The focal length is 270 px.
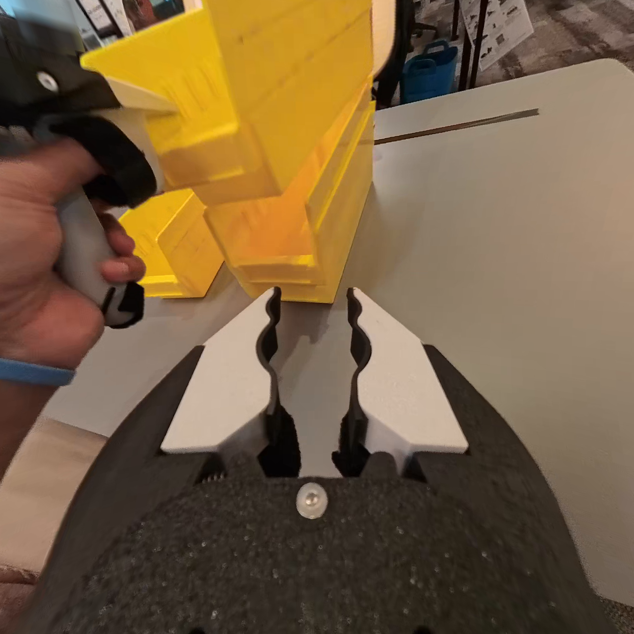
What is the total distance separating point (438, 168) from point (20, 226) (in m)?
0.468

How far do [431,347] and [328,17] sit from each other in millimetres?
261

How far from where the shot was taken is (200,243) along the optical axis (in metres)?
0.354

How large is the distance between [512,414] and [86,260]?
29.1 centimetres

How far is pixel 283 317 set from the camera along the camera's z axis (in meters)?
0.310

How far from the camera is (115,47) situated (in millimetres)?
170

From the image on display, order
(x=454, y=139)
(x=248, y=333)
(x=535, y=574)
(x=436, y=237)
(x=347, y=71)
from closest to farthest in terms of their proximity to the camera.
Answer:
(x=535, y=574) → (x=248, y=333) → (x=347, y=71) → (x=436, y=237) → (x=454, y=139)

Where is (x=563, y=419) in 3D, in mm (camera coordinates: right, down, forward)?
(169, 70, 182)

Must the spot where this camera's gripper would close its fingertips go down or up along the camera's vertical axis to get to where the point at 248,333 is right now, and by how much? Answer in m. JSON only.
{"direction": "down", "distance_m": 0.021}

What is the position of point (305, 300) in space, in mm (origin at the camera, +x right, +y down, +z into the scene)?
(-12, -18, 292)

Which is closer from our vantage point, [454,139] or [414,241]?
[414,241]

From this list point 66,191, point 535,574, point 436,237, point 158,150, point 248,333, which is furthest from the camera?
point 436,237

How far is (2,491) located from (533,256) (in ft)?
2.104

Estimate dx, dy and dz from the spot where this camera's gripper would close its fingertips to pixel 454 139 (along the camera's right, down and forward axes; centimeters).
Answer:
(23.1, -28.3, 29.4)

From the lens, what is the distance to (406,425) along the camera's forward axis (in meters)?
0.067

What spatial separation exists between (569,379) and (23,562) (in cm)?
50.3

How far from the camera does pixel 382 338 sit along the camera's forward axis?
0.316 ft

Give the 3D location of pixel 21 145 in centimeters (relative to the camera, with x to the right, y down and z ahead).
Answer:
(-13.5, -7.8, 12.1)

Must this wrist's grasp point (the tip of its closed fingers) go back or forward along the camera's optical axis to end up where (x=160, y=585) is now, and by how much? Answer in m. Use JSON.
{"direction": "back", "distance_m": 0.112}

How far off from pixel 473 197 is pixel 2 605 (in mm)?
607

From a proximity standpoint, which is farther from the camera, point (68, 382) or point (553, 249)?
point (553, 249)

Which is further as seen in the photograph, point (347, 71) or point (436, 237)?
point (436, 237)

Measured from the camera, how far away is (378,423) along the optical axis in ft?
0.221

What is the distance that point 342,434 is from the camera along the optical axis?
0.706 feet

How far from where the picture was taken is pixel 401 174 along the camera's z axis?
1.390ft

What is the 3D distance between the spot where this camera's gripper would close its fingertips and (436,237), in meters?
0.236

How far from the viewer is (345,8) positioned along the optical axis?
0.222 meters
